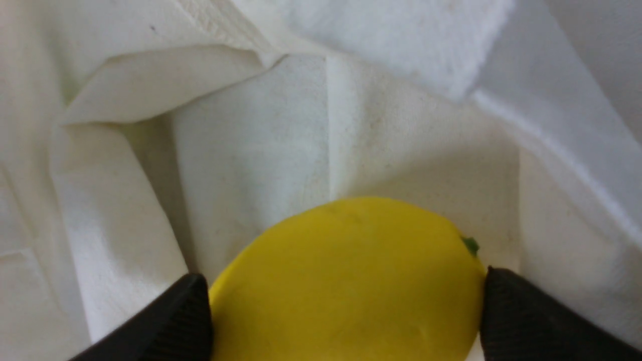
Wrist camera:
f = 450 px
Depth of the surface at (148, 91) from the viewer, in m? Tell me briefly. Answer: From the viewpoint of this photo, the surface at (148, 91) is 0.142 m away.
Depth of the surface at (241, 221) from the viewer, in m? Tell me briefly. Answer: From the viewpoint of this photo, the surface at (241, 221) is 0.165 m away.
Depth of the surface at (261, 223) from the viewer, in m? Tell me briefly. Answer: From the viewpoint of this photo, the surface at (261, 223) is 0.165 m away.
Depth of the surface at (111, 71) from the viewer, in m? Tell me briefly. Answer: From the viewpoint of this photo, the surface at (111, 71) is 0.132 m away.
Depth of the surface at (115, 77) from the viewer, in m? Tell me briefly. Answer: From the viewpoint of this photo, the surface at (115, 77) is 0.134 m away.
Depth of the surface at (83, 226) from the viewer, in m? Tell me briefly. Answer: From the viewpoint of this photo, the surface at (83, 226) is 0.137 m away.
